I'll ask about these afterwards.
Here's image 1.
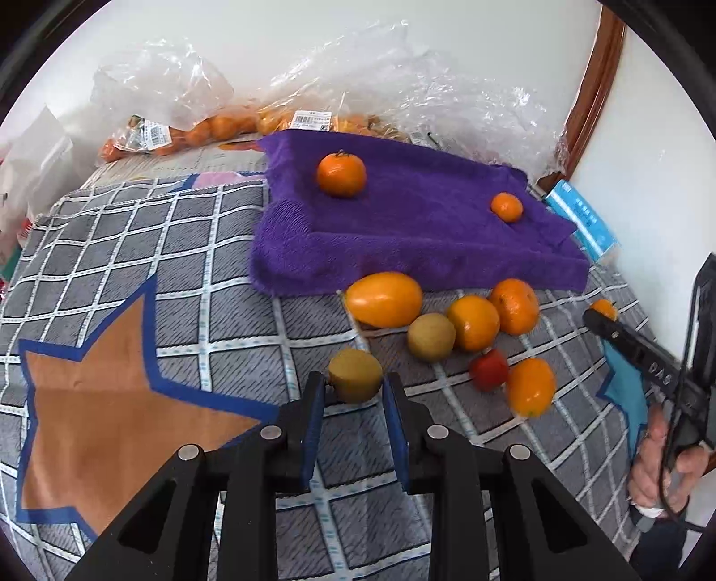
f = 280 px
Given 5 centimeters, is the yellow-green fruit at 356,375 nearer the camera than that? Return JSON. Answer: {"result": false}
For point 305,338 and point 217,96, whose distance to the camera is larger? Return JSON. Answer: {"result": "point 217,96"}
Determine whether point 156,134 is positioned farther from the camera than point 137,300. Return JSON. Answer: {"result": true}
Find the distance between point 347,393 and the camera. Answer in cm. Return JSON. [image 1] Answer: {"result_cm": 11}
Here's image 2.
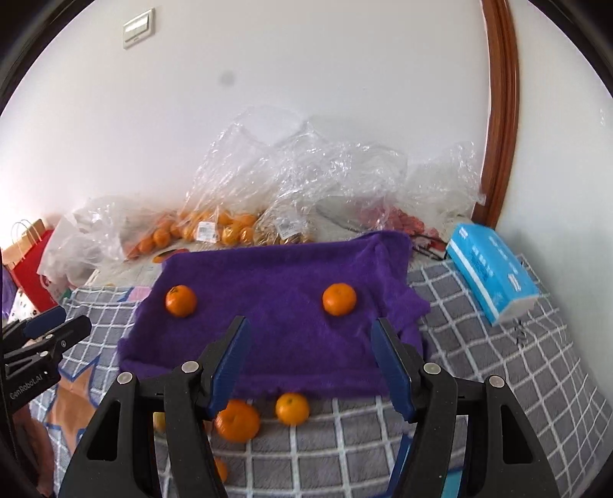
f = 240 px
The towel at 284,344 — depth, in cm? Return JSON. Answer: {"result_cm": 25}
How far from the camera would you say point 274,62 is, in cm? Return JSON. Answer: {"result_cm": 31}
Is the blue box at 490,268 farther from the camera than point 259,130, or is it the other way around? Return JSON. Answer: {"result": "point 259,130"}
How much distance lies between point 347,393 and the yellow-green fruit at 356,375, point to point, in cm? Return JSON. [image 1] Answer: {"result_cm": 1}
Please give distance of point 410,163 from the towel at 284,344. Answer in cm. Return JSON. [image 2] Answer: {"result_cm": 43}
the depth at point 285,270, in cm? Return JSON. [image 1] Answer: {"result_cm": 14}
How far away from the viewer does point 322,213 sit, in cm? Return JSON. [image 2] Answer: {"result_cm": 37}
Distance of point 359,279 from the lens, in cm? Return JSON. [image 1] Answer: {"result_cm": 15}
